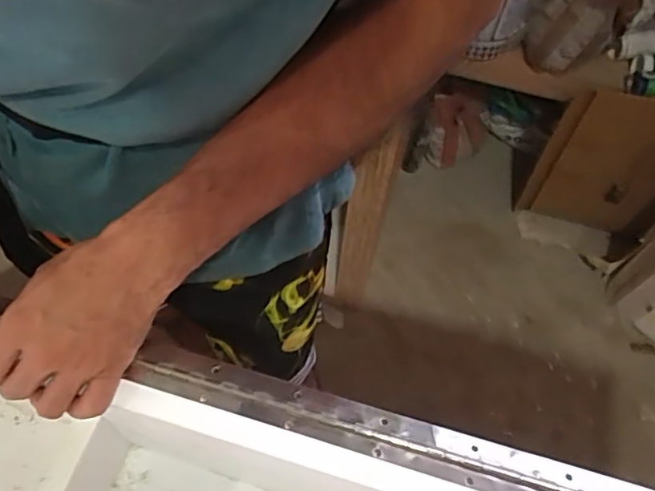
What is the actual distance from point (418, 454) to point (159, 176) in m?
0.268

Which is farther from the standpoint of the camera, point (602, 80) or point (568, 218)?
point (568, 218)

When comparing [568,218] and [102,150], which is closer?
[102,150]

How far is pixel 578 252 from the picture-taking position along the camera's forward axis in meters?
1.353

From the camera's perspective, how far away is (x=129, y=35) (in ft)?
0.926

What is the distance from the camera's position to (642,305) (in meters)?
1.180

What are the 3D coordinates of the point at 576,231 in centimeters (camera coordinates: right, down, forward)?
(56.7, -2.8, 138.1)

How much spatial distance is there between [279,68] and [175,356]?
0.223m

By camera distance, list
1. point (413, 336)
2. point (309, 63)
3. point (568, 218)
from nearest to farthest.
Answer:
1. point (309, 63)
2. point (413, 336)
3. point (568, 218)

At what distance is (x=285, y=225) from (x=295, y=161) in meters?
0.176

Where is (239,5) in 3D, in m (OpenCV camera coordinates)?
(-0.044, -0.116, 0.288)

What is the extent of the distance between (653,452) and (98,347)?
43.81 inches

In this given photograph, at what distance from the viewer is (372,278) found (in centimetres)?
130.2

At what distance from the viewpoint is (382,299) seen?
1.281m

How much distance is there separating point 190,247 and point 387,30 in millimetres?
174

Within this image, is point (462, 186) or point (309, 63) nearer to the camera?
point (309, 63)

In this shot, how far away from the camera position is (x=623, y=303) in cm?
121.4

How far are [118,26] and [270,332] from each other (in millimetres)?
368

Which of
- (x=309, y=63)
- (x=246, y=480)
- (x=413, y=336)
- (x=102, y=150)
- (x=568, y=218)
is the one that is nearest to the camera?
(x=309, y=63)

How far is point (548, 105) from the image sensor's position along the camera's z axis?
1261 mm

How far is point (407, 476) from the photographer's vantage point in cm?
39.1

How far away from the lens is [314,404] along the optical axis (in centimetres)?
41.5

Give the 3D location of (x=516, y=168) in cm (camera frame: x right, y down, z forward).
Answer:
(44.0, -17.7, 141.6)
